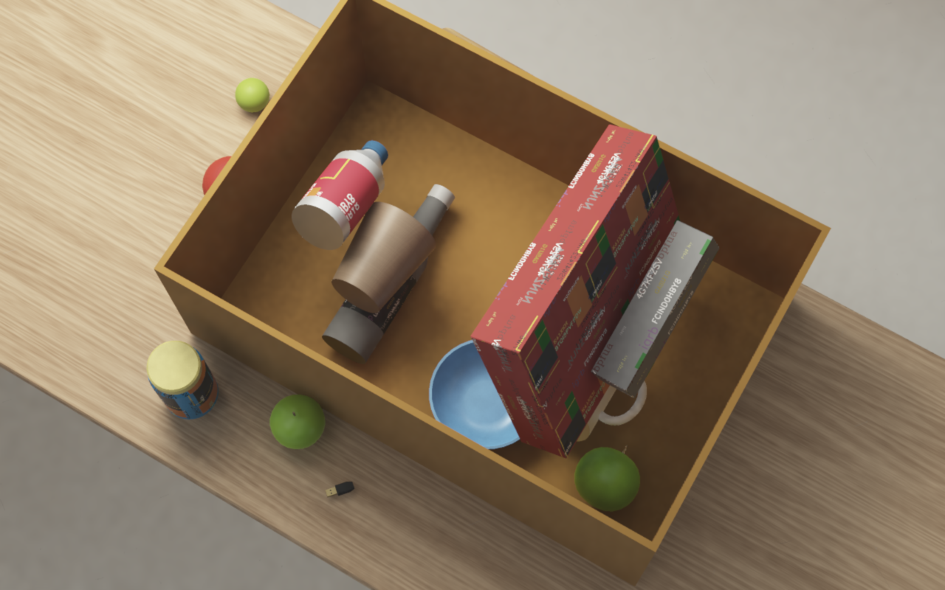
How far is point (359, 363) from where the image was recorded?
180.4 centimetres

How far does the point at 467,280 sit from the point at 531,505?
0.33 m

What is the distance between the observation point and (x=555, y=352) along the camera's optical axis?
1.56m

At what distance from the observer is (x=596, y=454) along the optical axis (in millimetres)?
1708

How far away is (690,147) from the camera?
270.6 centimetres

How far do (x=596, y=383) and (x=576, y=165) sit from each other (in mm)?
301

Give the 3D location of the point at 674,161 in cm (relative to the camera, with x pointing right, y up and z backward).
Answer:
(22.1, 14.6, -167.6)

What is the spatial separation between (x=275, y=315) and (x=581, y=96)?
1074 millimetres

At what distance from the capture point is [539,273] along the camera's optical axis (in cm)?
154.7

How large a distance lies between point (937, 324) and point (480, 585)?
3.926 feet

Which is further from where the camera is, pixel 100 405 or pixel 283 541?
pixel 283 541

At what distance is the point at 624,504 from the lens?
170.4 cm

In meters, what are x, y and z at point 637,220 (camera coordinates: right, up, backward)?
(0.176, 0.079, -1.633)

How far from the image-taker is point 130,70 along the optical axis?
1947 mm

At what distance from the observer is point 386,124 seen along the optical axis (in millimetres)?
1916

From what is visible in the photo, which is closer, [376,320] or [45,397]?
[376,320]

